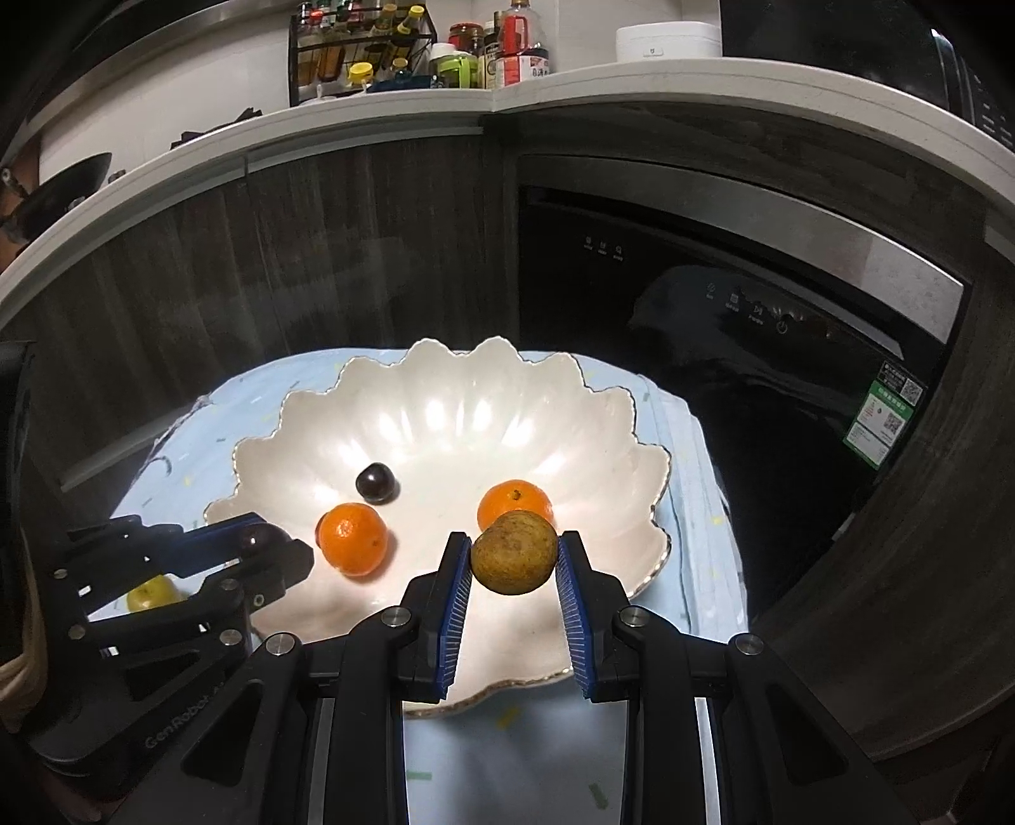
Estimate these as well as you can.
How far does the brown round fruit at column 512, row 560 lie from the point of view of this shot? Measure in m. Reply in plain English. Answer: Measured from the camera, the brown round fruit at column 512, row 560 is 0.105 metres away.
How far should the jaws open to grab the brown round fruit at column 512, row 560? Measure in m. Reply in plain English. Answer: Edge to edge, the brown round fruit at column 512, row 560 spans 0.026 metres.
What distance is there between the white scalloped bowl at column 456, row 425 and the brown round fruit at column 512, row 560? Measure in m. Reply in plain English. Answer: In the real scene, the white scalloped bowl at column 456, row 425 and the brown round fruit at column 512, row 560 are separated by 0.223 metres, point to point.
